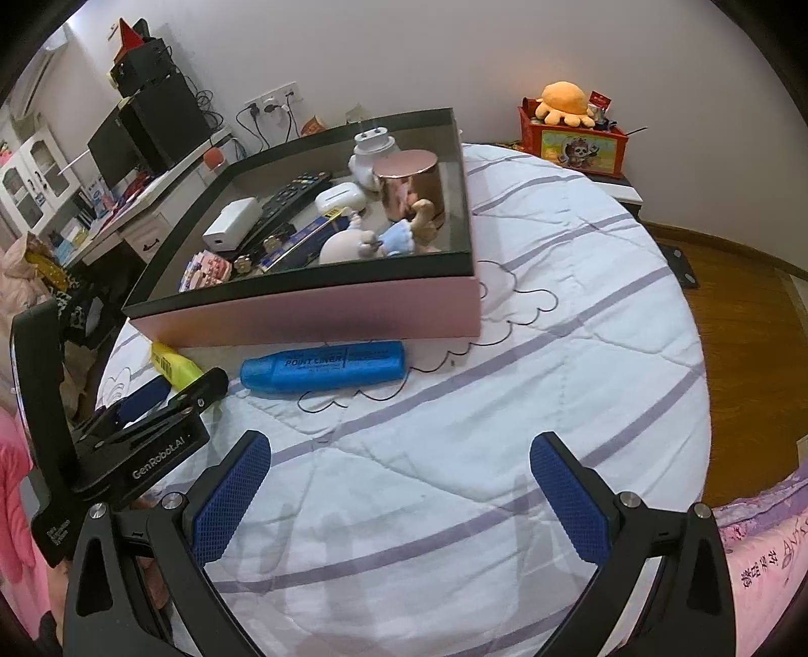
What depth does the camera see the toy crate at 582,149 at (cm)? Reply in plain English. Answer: The toy crate at 582,149 is at a depth of 67.7cm.
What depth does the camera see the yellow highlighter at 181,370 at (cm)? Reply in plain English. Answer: The yellow highlighter at 181,370 is at a depth of 18.7cm.
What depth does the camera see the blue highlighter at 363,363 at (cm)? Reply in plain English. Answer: The blue highlighter at 363,363 is at a depth of 16.3cm.
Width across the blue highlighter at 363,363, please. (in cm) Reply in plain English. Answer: The width of the blue highlighter at 363,363 is 2.5cm.
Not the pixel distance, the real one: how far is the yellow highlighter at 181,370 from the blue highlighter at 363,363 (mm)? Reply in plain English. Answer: The yellow highlighter at 181,370 and the blue highlighter at 363,363 are 143mm apart.
